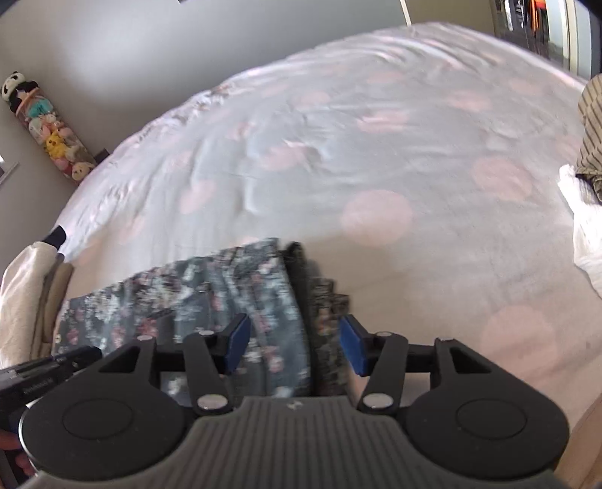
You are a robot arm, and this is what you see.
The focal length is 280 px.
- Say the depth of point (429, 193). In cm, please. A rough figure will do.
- 25 cm
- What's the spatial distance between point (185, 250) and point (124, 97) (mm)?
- 1777 mm
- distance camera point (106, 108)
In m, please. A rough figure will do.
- 1.42 m
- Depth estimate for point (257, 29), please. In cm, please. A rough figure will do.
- 121 cm
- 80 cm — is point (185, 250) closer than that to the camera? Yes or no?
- yes
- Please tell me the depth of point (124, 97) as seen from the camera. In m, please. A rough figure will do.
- 1.40 m
